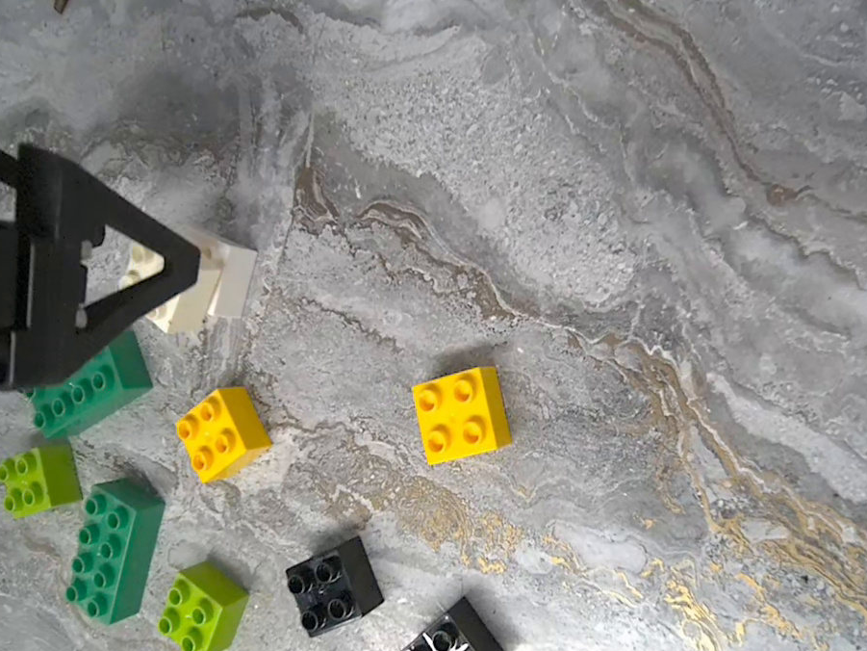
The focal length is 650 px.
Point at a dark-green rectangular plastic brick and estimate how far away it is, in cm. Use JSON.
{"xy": [112, 380], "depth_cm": 32.6}
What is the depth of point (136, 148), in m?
0.338
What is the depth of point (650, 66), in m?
0.248
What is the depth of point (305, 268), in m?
0.307
